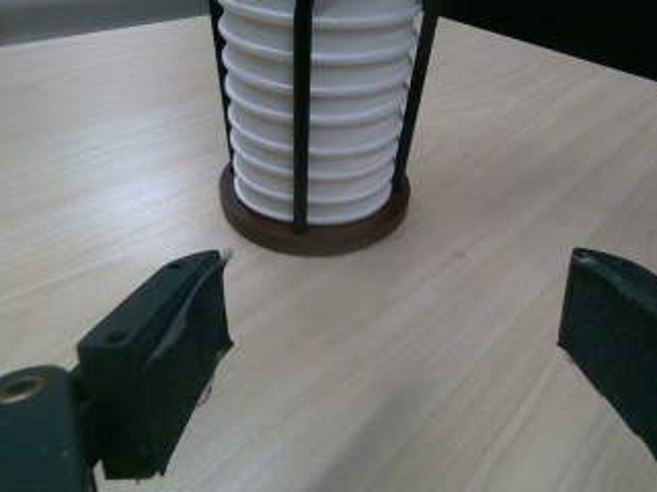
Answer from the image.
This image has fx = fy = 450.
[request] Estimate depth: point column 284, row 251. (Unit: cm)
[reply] About 22.2cm from the camera.
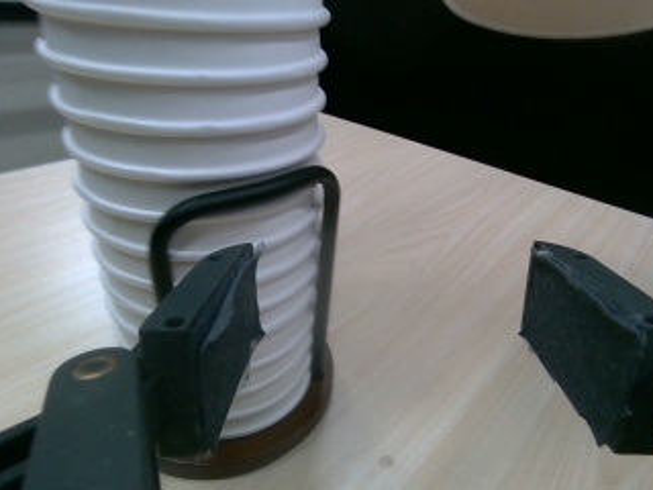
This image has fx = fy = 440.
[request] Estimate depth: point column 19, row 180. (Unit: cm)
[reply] About 43.1cm from the camera.
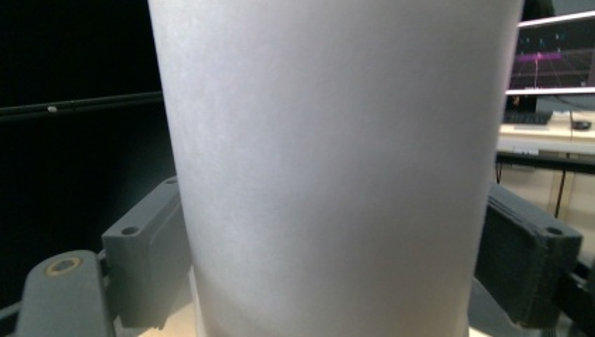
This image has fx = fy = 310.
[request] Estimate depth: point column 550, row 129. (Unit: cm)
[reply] About 127.6cm from the camera.
